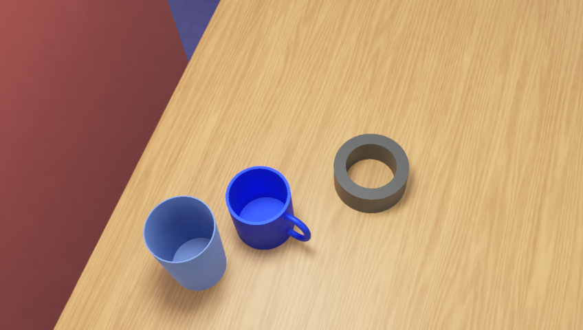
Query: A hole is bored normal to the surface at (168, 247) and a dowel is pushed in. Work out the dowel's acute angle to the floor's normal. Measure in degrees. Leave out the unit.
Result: 87
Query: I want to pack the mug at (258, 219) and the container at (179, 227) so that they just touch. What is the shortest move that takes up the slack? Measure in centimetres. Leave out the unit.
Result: 2.5
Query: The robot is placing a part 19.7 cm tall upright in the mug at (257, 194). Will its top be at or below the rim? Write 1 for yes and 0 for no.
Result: 0
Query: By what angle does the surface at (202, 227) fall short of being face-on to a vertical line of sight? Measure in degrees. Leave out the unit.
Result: 87
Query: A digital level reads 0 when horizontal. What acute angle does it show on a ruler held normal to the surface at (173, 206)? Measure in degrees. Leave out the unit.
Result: 2
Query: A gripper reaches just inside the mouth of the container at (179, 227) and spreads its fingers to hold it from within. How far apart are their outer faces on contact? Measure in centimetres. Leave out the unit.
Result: 9.2
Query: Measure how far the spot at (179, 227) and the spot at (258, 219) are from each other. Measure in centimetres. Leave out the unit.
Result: 12.4
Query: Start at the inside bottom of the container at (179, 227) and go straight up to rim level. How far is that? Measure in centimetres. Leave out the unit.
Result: 12.8
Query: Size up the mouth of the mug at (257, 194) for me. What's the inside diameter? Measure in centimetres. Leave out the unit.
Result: 8.3
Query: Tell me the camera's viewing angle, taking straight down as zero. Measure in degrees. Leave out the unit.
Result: 29
